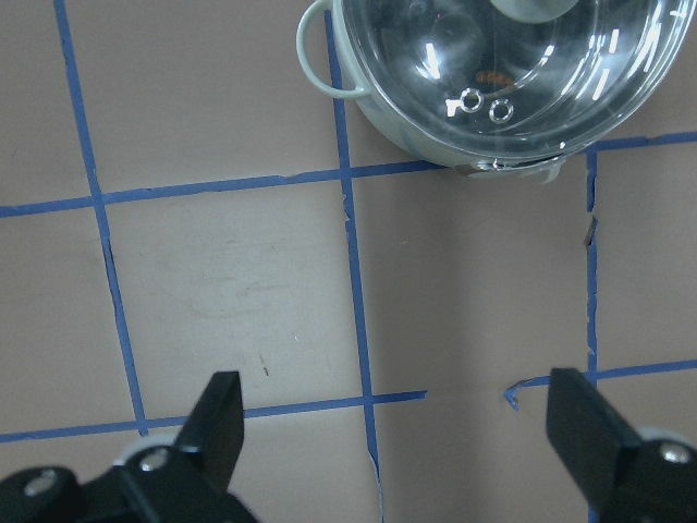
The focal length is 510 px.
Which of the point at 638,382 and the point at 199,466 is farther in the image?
the point at 638,382

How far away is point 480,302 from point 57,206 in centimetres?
42.7

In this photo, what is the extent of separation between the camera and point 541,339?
53.2 cm

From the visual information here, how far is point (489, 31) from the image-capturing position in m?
0.433

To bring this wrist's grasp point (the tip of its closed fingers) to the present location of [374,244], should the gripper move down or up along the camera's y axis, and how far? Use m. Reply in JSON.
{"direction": "up", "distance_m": 0.054}

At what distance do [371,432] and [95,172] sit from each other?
0.382m

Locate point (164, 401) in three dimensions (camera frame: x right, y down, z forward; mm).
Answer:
(-202, 149, 533)

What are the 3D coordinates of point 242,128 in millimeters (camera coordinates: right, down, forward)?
(-109, -124, 481)

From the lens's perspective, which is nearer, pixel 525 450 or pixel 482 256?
pixel 482 256

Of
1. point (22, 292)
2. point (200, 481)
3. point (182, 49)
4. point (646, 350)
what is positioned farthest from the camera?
point (646, 350)

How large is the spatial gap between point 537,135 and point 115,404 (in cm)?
48.1

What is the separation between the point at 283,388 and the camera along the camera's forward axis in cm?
53.5

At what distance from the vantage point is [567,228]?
0.510 meters

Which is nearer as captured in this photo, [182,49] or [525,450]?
[182,49]

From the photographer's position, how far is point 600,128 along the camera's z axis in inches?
14.01

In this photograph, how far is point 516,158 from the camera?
14.11 inches

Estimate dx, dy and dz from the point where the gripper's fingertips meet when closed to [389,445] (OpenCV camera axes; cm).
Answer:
(2.3, 16.2, 39.2)

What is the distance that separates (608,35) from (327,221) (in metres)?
0.283

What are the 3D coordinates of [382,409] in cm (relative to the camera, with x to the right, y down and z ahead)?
(2.7, 15.9, 54.2)

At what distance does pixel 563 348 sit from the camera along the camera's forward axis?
1.755 feet

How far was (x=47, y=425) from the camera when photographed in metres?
0.534

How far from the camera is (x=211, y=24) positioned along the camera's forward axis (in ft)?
1.518

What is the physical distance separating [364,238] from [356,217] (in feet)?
0.072

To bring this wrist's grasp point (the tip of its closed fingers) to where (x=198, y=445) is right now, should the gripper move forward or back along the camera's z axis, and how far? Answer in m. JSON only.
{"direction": "back", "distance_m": 0.051}

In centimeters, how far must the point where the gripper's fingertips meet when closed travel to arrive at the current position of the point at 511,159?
24.6

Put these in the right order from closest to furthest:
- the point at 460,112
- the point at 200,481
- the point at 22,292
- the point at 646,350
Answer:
the point at 200,481
the point at 460,112
the point at 22,292
the point at 646,350

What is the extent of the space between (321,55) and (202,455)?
0.431m
